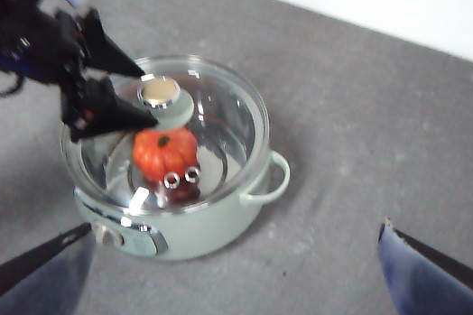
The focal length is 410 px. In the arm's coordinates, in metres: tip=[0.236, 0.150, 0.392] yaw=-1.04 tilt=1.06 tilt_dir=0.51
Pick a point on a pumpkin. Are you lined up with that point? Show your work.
Pumpkin: at (164, 149)
Going straight down, the gripper lands: below the picture
Error right in the picture ≈ -0.078 m
Error up in the picture ≈ 0.254 m
Picture right, in the arm's axes = (cos(yaw), sin(yaw)) = (cos(-1.04), sin(-1.04)) = (0.506, -0.862)
Picture up, in the arm's axes = (-sin(yaw), cos(yaw)) = (0.862, 0.506)
Move = error right × picture right + error up × picture up = -0.078 × (0.506, -0.862) + 0.254 × (0.862, 0.506) = (0.179, 0.196) m
Goal = tip + move = (0.236, 0.150) + (0.179, 0.196) = (0.415, 0.346) m
Length of the move = √(0.179² + 0.196²) = 0.265 m
Lined up (within 0.02 m)? 0.265 ≥ 0.02, so no
